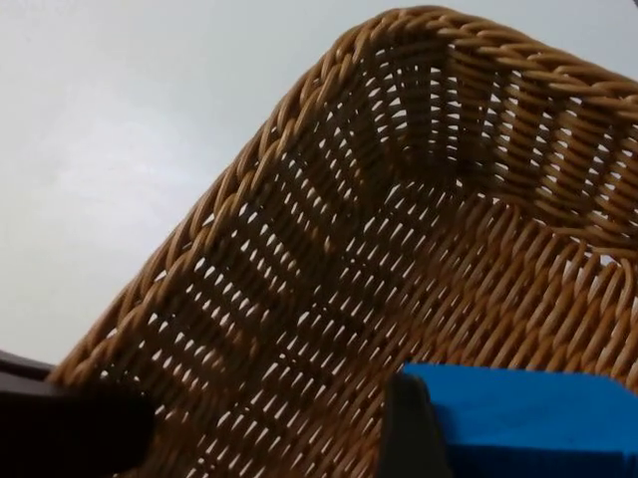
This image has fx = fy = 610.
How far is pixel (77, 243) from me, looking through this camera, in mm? That's 432 mm.
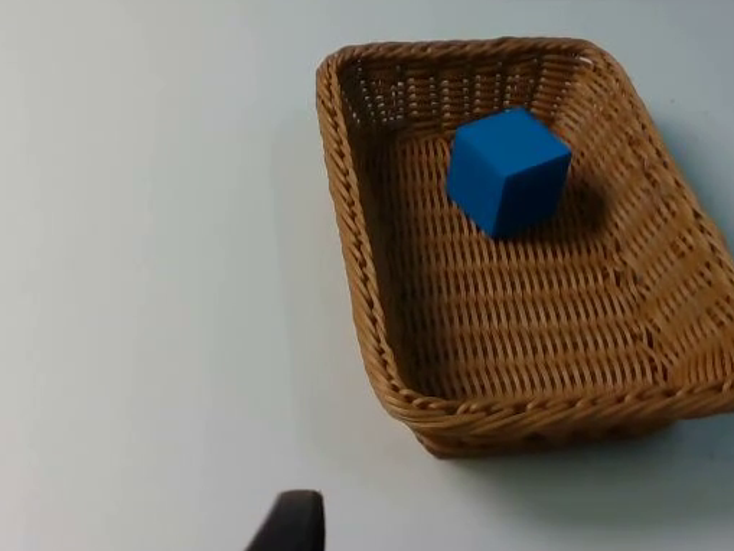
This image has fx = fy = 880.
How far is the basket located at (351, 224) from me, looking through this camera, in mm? That's 475 mm.
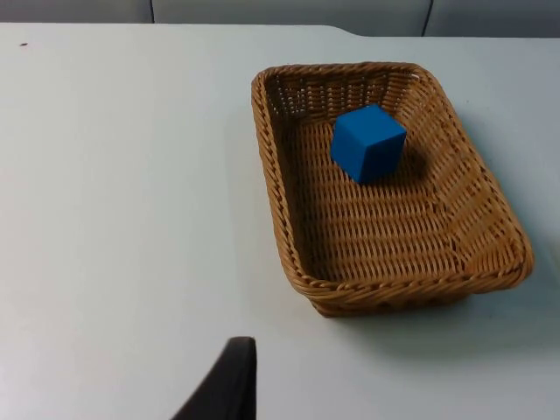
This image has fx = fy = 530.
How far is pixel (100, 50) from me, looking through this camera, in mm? That's 696 mm.
